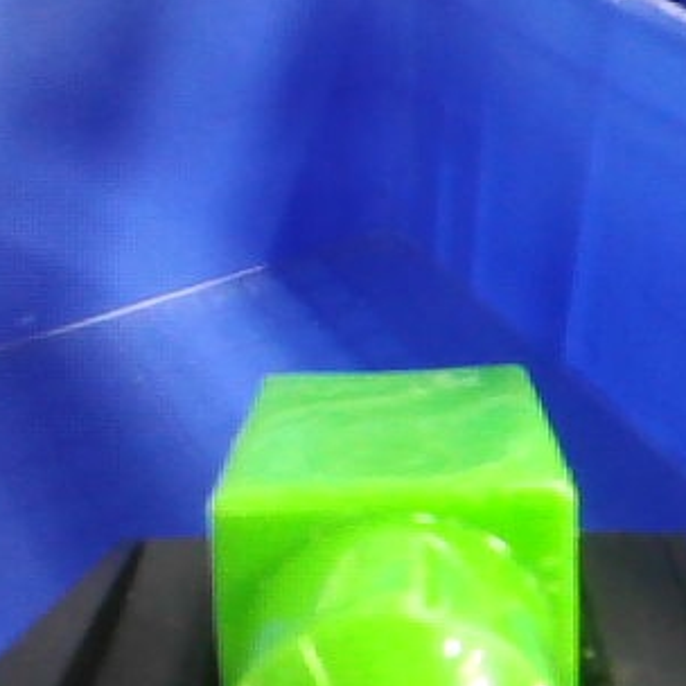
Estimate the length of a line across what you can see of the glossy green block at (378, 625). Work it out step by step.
Real size ≈ 3.0 cm
Opposite edges: (215, 625), (578, 625)
Size in the image = 578 - 215 = 363 px
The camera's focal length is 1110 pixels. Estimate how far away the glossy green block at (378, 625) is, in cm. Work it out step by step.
Distance from the camera = focal length × real size / size in the image = 1110 × 3.0 / 363 = 9.2 cm
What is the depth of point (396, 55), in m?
0.481
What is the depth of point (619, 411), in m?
0.421
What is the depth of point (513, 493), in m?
0.094
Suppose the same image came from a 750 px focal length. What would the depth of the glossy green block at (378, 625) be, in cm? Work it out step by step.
Distance from the camera = focal length × real size / size in the image = 750 × 3.0 / 363 = 6.2 cm
